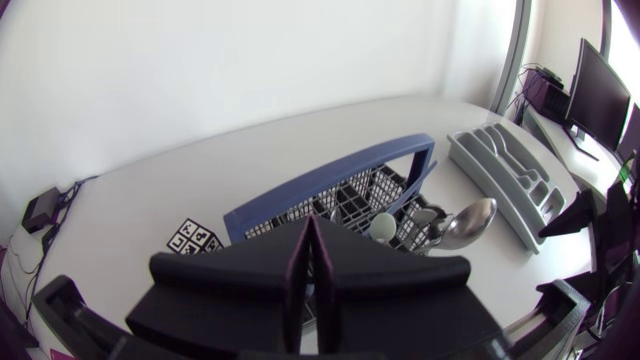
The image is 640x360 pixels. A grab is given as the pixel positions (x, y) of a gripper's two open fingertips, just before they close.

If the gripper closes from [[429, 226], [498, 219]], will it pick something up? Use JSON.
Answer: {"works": true}

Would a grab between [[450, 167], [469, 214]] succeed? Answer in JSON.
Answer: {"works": false, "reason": "finger_hits_object"}

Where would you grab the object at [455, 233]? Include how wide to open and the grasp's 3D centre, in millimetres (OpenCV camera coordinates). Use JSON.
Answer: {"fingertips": [[459, 199], [475, 260]], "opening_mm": 63, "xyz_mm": [135, 55, 155]}

